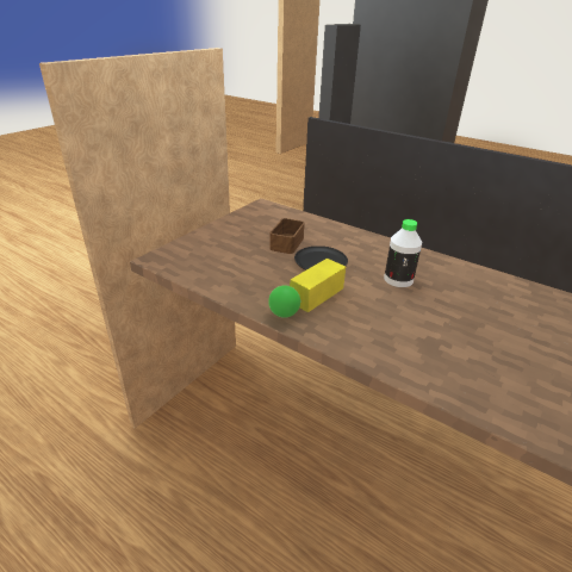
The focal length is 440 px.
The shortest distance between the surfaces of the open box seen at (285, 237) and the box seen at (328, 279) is 0.14m.
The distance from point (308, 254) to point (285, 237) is 0.07m.
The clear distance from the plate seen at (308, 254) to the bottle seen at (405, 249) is 0.09m.
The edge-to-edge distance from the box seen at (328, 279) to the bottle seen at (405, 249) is 0.11m.
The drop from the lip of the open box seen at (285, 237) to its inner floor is 0.04m.
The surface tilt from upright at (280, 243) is 0 degrees.
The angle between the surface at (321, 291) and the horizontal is 89 degrees.
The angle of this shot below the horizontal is 33 degrees.
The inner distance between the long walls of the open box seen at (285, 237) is 0.06m.
